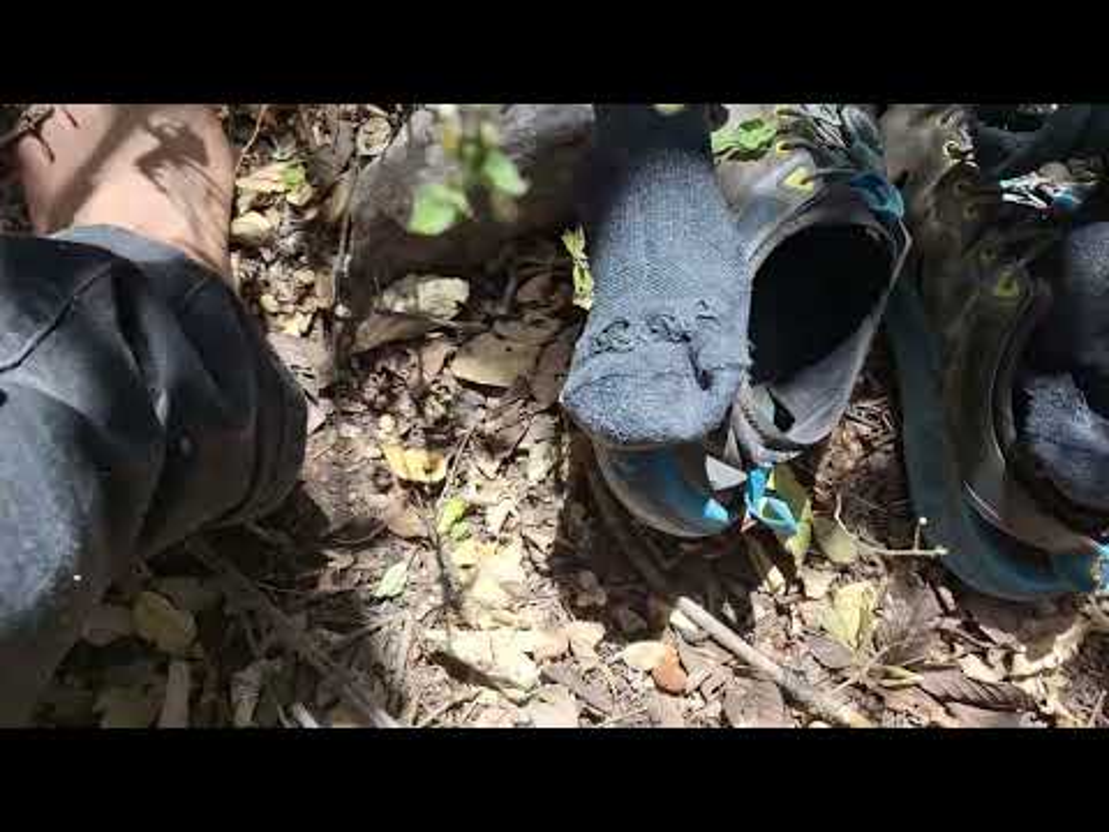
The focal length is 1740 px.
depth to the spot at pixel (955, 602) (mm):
1077
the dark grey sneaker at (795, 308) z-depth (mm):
1071
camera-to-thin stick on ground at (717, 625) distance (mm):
1043
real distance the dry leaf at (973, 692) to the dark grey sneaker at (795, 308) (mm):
256
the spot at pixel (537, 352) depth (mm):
1088
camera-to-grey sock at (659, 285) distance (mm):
991
